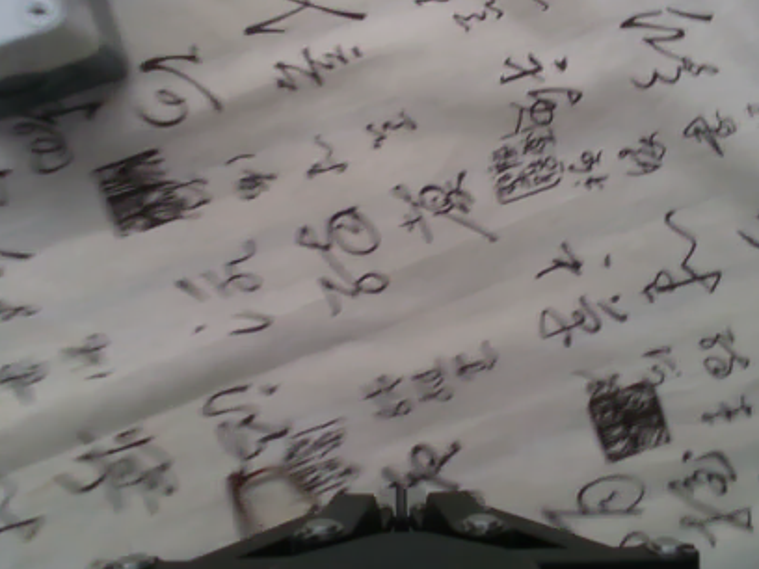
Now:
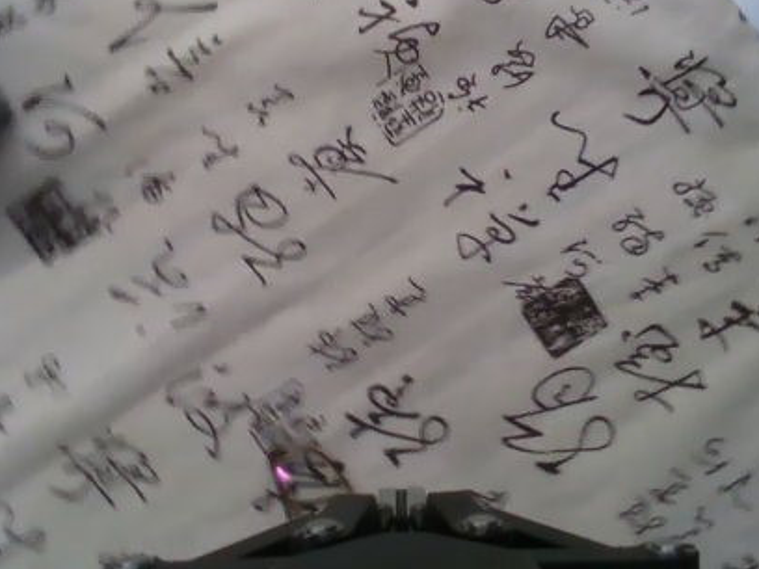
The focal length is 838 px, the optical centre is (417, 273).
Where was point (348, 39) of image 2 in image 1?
[487, 85]
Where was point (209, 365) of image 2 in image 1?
[257, 383]
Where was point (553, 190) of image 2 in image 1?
[649, 289]
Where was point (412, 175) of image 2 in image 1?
[512, 237]
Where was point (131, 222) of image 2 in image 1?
[218, 213]
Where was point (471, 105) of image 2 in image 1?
[590, 182]
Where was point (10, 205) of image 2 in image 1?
[101, 165]
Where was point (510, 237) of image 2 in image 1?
[595, 326]
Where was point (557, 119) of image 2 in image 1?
[671, 219]
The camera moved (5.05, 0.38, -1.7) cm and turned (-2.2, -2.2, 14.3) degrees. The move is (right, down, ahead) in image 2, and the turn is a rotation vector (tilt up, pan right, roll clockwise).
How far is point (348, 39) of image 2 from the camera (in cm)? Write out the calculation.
Same point in image 1: (487, 85)
Lens distortion: small
Corrected for the turn = (487, 85) rotated by (2.2, 2.2, -14.3) degrees = (467, 35)
Shift in x = 467 − 348 = 119 px
Pixels from centre = 467 − 417 = 50 px
Depth = (focal length × move right − pixels from centre × move ahead) ÷ shift = (838 × 5.05 − 50 × (-1.7)) ÷ 119 = (4231.9 − (-85)) ÷ 119 = 4316.9 ÷ 119 = 36.3 cm
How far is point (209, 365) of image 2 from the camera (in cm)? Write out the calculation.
Same point in image 1: (257, 383)
Lens distortion: small
Corrected for the turn = (257, 383) rotated by (2.2, 2.2, -14.3) degrees = (318, 382)
Shift in x = 318 − 209 = 109 px
Pixels from centre = 318 − 417 = -99 px
Depth = (focal length × move right − pixels from centre × move ahead) ÷ shift = (838 × 5.05 − (-99) × (-1.7)) ÷ 109 = (4231.9 − 168.3) ÷ 109 = 4063.6 ÷ 109 = 37.3 cm
